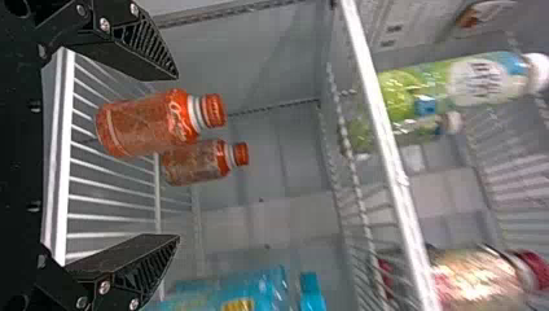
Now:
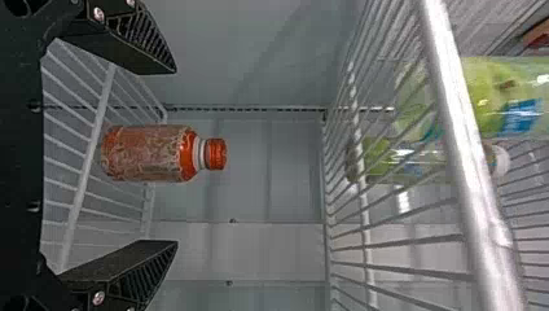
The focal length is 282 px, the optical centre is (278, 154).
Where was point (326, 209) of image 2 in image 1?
[332, 178]
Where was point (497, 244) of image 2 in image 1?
[402, 184]
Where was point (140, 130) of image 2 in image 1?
[185, 147]
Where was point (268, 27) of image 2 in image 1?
[262, 53]
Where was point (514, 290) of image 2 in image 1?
[409, 204]
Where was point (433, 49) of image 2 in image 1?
[362, 80]
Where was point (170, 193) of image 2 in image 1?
[208, 188]
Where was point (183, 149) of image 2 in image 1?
[219, 155]
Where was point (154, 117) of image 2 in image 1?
hidden
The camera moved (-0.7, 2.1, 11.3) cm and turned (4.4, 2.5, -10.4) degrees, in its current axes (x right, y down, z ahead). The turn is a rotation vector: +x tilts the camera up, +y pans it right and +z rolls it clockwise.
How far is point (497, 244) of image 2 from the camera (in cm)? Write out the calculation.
In image 1: (402, 184)
Lens distortion: small
Corrected for the turn = (402, 184) rotated by (-4.4, -2.5, 10.4) degrees = (380, 226)
Disparity in x = 380 - 497 = -117 px
Pixels from centre = 380 - 278 = 102 px
Depth = (focal length * move right - pixels from centre * move ahead) / disparity = (282 * (-0.7) - 102 * 11.3) / (-117) = (-197.4 - 1152.6) / (-117) = -1350 / (-117) = 11.5 cm
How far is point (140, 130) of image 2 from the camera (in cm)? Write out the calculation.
In image 1: (185, 147)
Lens distortion: small
Corrected for the turn = (185, 147) rotated by (-4.4, -2.5, 10.4) degrees = (172, 151)
Disparity in x = 172 - 140 = 32 px
Pixels from centre = 172 - 278 = -106 px
Depth = (focal length * move right - pixels from centre * move ahead) / disparity = (282 * (-0.7) - (-106) * 11.3) / 32 = (-197.4 - (-1197.8)) / 32 = 1000.4 / 32 = 31.3 cm
